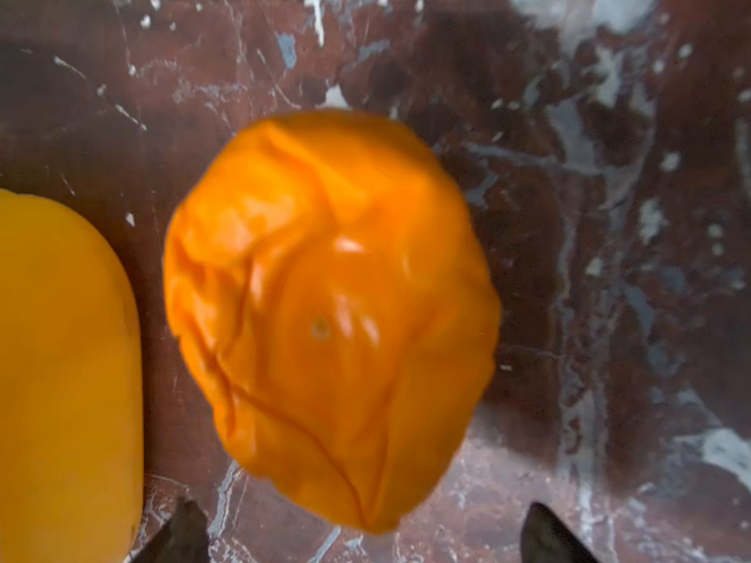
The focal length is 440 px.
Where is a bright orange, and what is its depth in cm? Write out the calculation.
Location: (332, 302)
Opposite edges: (253, 125), (424, 497)
Size in pixels = sqrt((424 - 253)**2 + (497 - 125)**2) = 409 px
True size ~ 7.1 cm
Distance from the camera = focal length * true size / size in pixels = 440 * 7.1 / 409 = 7.6 cm
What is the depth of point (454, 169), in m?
0.11
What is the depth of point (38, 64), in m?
0.15
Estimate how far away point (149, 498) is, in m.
0.17
